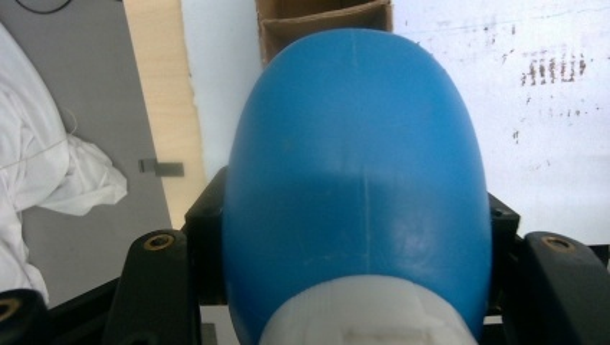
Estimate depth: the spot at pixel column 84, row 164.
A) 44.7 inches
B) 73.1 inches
A
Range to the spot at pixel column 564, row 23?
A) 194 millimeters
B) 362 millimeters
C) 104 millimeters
B
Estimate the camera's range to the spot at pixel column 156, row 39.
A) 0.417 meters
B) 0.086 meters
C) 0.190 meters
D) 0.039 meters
A
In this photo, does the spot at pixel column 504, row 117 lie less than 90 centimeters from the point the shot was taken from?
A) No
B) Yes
B
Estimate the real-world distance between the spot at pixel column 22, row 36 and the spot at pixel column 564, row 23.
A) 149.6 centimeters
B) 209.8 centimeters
A
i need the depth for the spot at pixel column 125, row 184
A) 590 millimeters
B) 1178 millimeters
B
